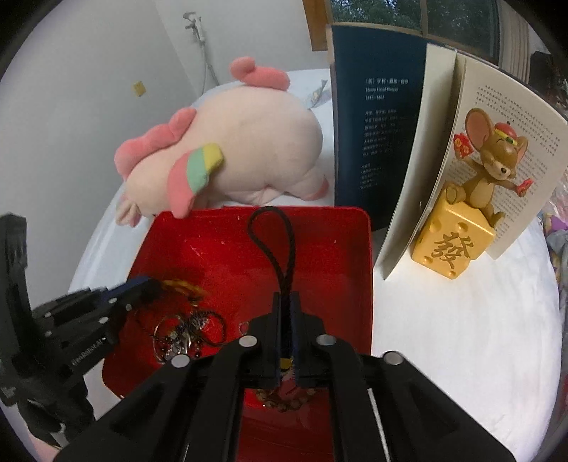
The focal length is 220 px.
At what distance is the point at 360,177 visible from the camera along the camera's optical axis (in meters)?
0.167

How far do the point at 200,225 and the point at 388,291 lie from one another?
0.230 m

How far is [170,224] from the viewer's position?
0.855ft

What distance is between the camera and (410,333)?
0.576ft

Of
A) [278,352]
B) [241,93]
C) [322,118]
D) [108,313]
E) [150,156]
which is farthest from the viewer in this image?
[322,118]

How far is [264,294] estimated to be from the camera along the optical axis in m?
0.234

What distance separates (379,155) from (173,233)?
0.262 m

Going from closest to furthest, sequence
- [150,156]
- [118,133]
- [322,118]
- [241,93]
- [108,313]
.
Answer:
[108,313], [241,93], [150,156], [322,118], [118,133]

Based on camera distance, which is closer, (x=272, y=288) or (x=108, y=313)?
(x=108, y=313)

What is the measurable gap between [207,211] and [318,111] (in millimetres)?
369

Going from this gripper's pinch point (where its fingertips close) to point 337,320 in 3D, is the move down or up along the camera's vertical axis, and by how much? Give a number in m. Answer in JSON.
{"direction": "down", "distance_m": 0.040}

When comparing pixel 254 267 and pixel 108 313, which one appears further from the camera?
pixel 254 267

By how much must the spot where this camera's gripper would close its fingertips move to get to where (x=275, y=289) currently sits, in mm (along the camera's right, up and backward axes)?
(-9, -15, -105)

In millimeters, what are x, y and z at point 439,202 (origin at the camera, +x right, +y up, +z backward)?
(137, 36, -153)

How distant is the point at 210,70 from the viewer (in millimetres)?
1134

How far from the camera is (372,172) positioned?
163 mm

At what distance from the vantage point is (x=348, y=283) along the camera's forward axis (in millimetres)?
218

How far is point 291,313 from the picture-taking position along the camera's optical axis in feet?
0.336

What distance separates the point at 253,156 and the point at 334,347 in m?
0.198

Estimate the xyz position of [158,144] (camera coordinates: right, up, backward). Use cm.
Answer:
(-14.8, 11.6, -20.9)

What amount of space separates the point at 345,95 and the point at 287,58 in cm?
153.2

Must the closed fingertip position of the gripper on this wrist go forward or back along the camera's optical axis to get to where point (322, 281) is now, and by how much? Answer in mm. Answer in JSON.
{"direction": "forward", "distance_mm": 97}

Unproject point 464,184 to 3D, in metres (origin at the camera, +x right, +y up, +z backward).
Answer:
(0.156, 0.049, -0.134)

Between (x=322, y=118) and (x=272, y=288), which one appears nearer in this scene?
(x=272, y=288)

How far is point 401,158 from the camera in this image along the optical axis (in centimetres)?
15.4

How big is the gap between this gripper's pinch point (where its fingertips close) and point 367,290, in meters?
0.067

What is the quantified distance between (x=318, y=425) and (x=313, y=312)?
0.385 ft
